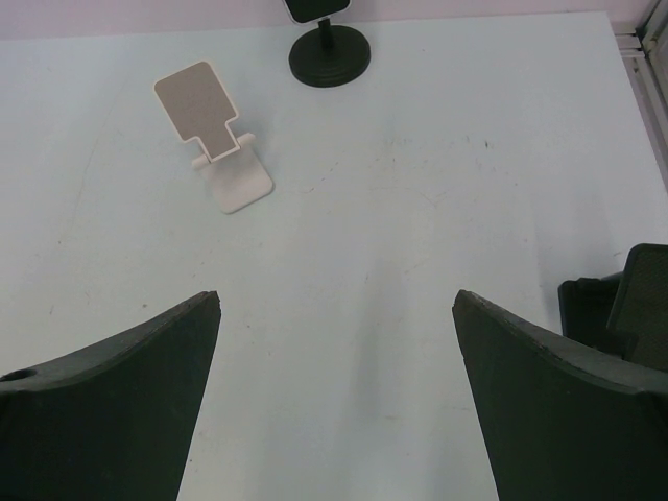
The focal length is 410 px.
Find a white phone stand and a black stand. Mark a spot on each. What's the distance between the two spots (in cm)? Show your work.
White phone stand: pixel (198, 104), depth ≈ 40.4 cm
Black stand: pixel (330, 56), depth ≈ 54.0 cm
Offset in the image plane ≈ 17.1 cm
Depth offset = 54.0 - 40.4 = 13.6 cm
Total distance = sqrt(offset in the image plane^2 + depth offset^2) = sqrt(17.1^2 + 13.6^2) = 21.8 cm
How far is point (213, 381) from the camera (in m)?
0.371
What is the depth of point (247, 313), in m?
0.398
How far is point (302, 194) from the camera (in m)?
0.457
